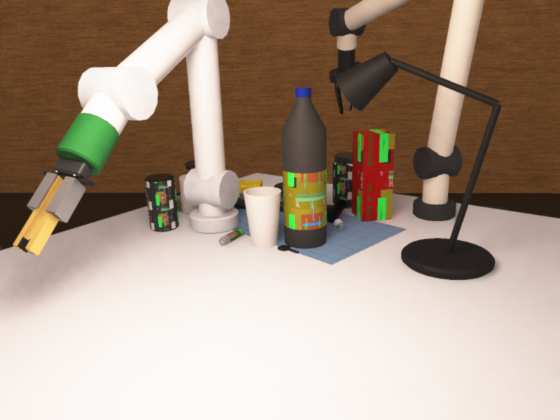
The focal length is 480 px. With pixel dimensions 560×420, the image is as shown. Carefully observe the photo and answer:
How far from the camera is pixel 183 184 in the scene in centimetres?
119.8

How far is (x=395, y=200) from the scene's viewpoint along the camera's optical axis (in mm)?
1273

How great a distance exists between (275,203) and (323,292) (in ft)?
0.773

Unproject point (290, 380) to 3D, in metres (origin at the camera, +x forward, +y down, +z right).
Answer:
(0.576, 0.203, 0.013)

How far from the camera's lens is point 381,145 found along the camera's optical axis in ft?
3.511

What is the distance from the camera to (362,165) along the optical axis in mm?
1076

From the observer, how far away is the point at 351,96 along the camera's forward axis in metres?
0.839

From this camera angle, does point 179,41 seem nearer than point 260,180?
Yes

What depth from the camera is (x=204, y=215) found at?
108.5 centimetres

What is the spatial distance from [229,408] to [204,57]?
0.699 metres

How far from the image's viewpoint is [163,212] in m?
1.077

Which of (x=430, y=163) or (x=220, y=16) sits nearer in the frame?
(x=220, y=16)

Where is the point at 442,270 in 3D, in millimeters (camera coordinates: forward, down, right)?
(816, 102, 274)

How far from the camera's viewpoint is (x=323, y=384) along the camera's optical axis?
567mm

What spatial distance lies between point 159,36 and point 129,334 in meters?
0.523

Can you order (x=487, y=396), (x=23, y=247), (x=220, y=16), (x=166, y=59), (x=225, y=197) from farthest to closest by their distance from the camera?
(x=225, y=197), (x=220, y=16), (x=166, y=59), (x=23, y=247), (x=487, y=396)

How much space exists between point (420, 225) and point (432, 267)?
27.3cm
